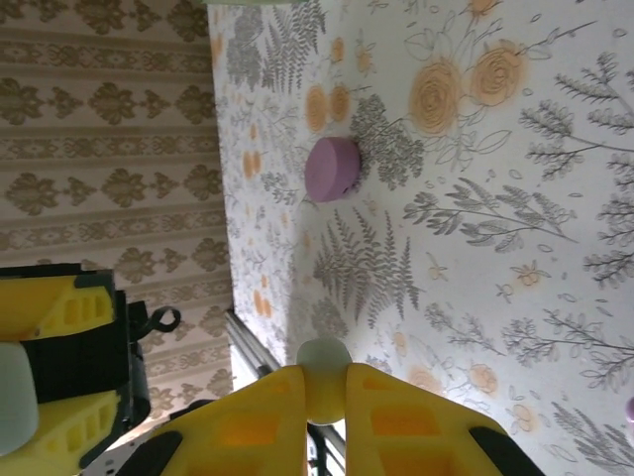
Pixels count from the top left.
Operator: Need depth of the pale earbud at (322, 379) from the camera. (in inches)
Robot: 3.6 inches.
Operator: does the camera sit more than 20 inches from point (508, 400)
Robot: Nope.
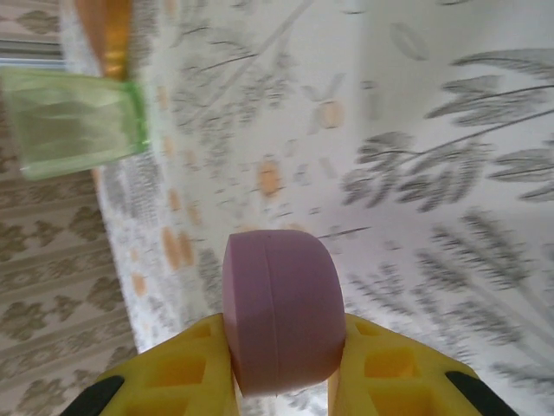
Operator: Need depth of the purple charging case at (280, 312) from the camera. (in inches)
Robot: 2.8 inches.
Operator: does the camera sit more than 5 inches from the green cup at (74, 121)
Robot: Yep.
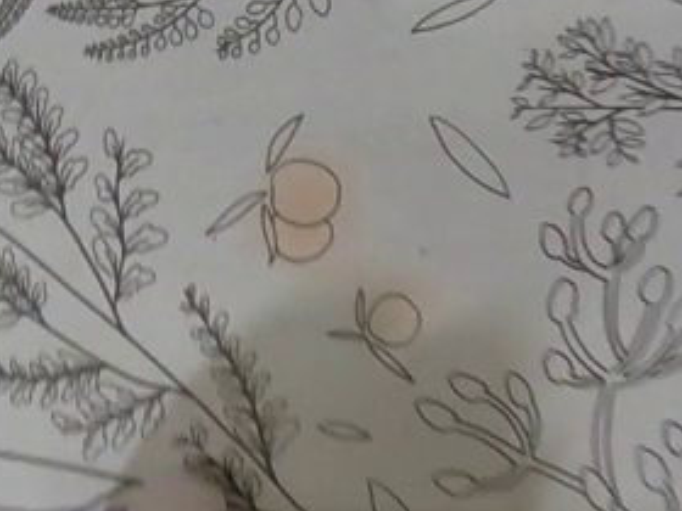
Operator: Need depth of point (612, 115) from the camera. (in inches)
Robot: 4.8 inches.
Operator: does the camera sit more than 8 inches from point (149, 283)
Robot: Nope.
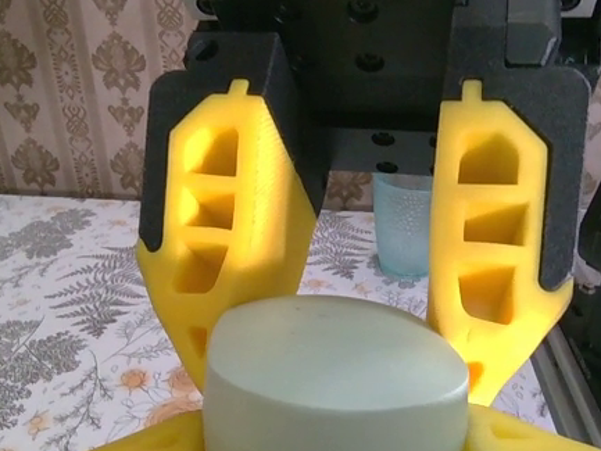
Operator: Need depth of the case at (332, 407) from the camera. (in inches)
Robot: 2.5 inches.
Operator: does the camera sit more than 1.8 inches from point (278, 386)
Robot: Yep.
